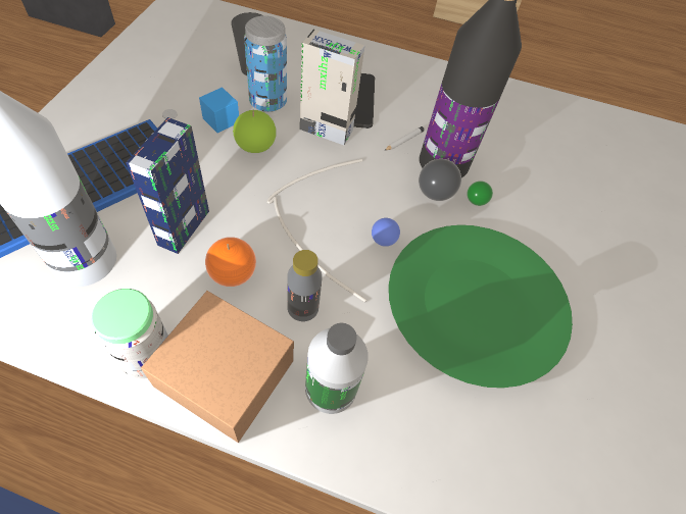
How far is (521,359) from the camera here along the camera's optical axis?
671 millimetres

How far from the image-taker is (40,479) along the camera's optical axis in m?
1.085

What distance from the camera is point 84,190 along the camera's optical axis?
1.967 ft

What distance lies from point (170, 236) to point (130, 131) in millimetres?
260

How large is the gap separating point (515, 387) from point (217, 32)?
878 mm

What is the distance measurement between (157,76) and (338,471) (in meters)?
0.769

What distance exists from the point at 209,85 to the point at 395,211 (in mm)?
438

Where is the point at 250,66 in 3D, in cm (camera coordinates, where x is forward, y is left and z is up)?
(83.3, 15.4, 31.9)

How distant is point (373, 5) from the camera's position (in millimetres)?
2245

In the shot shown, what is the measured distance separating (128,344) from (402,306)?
0.354 meters

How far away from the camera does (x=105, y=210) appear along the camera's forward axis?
755 millimetres

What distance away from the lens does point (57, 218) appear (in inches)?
22.32

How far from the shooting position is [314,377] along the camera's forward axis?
0.542 meters

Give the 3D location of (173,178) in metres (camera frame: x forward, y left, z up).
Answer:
(0.632, 0.217, 0.100)

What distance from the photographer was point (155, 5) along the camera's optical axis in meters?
1.061

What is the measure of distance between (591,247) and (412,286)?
1.005ft

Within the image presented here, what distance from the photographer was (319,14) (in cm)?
217.1

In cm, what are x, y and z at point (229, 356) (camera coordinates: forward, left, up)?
(57.8, 13.2, -11.6)
